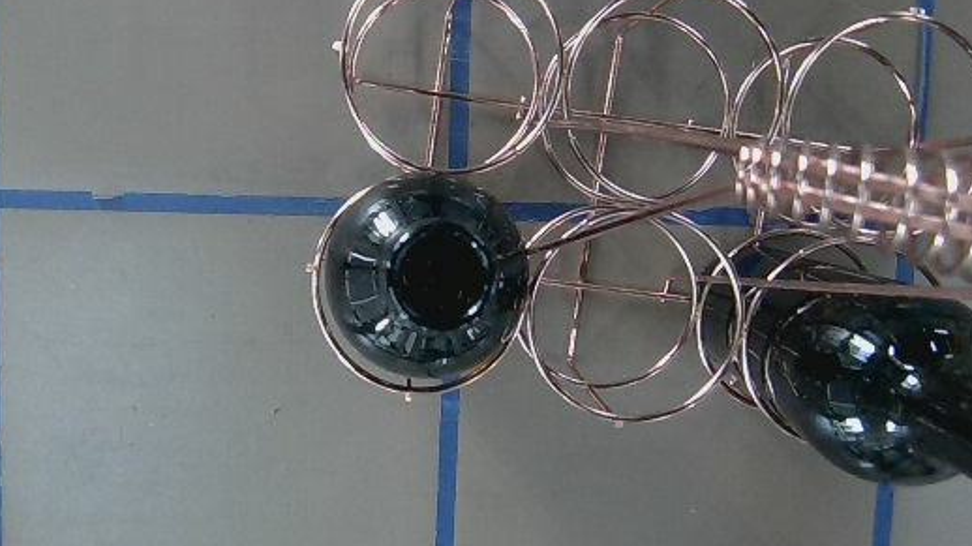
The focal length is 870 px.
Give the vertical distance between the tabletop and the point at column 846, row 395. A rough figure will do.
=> ~17 centimetres
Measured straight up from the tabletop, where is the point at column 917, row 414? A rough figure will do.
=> ~19 centimetres
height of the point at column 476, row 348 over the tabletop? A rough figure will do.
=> ~17 centimetres
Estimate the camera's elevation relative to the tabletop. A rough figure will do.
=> ~45 centimetres
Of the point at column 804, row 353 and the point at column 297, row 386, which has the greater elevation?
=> The point at column 804, row 353
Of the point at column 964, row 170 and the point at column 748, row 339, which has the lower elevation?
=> The point at column 748, row 339
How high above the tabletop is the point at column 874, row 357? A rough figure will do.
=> ~17 centimetres
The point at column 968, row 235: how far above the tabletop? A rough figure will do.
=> ~33 centimetres
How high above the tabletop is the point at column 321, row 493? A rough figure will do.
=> ~0 centimetres
